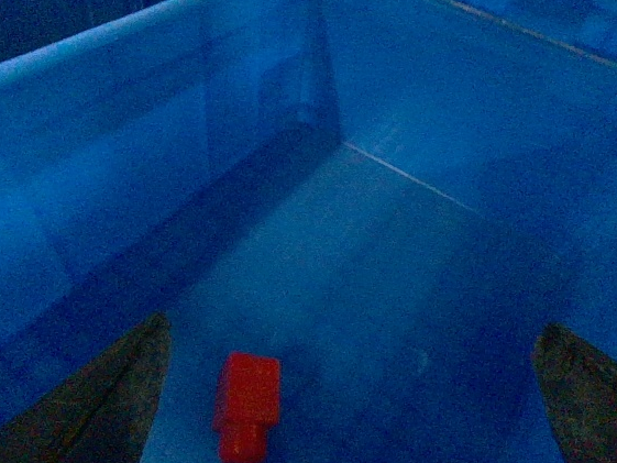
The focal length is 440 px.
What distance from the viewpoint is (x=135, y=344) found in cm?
8.6

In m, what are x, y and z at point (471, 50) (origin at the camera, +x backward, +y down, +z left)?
(-0.331, -0.138, -0.123)

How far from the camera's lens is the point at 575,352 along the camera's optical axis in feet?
0.289

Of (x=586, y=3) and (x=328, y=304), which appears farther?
(x=586, y=3)

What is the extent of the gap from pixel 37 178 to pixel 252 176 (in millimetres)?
196

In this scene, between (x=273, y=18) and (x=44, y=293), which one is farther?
(x=273, y=18)

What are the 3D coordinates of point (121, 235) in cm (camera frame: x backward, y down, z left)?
(-32.2, 0.3, 13.6)

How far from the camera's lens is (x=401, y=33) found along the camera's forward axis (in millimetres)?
350

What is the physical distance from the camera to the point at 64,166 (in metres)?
0.245

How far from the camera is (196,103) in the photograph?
0.313 m

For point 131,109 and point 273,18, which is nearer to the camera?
point 131,109

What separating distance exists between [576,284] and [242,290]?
261 mm

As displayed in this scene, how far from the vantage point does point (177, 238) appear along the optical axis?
1.153 feet

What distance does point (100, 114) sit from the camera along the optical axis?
0.247 m

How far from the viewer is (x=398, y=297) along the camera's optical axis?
1.141ft

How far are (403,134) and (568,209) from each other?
6.04 inches

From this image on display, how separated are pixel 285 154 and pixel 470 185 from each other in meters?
0.176
